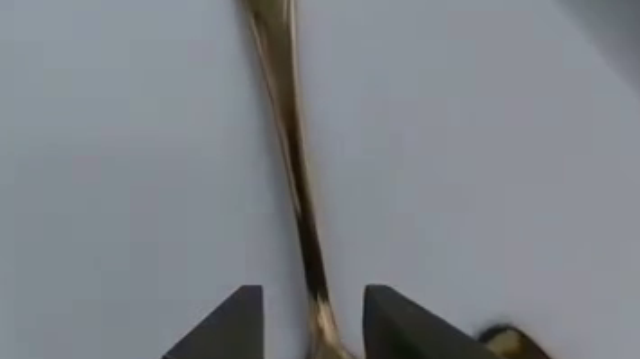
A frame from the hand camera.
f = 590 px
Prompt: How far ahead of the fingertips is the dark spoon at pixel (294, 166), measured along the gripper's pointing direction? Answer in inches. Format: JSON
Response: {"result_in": 1.7}

